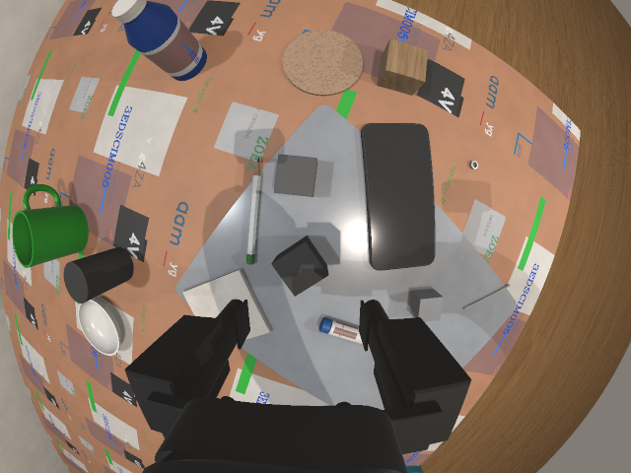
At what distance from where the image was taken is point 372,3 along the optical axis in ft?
0.767

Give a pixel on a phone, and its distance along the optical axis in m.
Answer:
[398, 195], 0.262 m

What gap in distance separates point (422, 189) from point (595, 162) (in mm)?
2209

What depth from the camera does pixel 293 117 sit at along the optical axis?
10.23 inches

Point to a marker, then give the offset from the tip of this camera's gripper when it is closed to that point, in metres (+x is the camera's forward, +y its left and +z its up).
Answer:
[340,330], offset (0.109, -0.036, -0.051)

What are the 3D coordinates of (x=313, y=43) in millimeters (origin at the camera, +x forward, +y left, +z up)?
(242, 3, 220)

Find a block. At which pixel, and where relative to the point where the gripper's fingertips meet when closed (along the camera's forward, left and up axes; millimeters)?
[301,266], offset (75, 6, 25)

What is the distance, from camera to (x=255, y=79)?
0.253 metres

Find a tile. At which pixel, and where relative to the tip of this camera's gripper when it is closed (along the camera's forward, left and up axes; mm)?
(221, 294), offset (113, 100, -13)

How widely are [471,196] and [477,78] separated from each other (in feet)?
0.523

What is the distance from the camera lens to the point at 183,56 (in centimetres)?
20.6

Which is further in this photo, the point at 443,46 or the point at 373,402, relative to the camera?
the point at 373,402

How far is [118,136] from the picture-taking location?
0.854 ft

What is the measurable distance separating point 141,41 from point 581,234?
2293 millimetres

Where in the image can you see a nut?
(475,165)

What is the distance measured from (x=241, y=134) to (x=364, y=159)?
0.135 meters

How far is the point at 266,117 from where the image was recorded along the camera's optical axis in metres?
0.260

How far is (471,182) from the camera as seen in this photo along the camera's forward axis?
26.8cm

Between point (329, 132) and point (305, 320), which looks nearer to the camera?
point (329, 132)

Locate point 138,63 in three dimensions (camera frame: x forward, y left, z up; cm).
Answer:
(24.4, 24.3, 23.8)

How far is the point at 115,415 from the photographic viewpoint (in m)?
0.337

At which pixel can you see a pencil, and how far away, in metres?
(253, 215), 0.266 metres

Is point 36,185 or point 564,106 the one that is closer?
point 36,185
